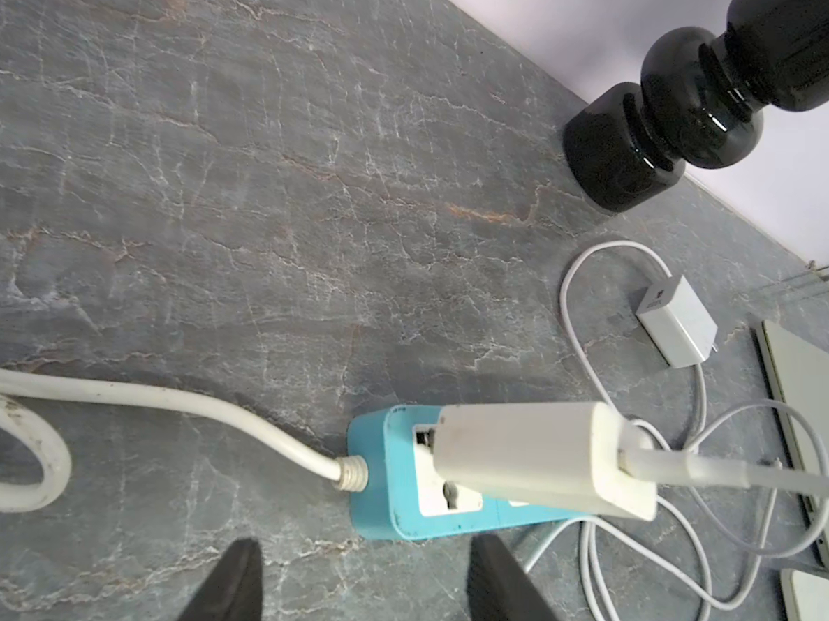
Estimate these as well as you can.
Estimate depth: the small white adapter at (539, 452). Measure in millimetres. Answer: 160 millimetres
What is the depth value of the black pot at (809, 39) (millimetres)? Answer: 279 millimetres
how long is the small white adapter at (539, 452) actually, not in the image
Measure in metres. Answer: 0.069 metres
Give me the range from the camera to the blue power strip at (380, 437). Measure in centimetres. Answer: 19.5 centimetres
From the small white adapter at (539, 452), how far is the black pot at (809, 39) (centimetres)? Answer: 30.7 centimetres
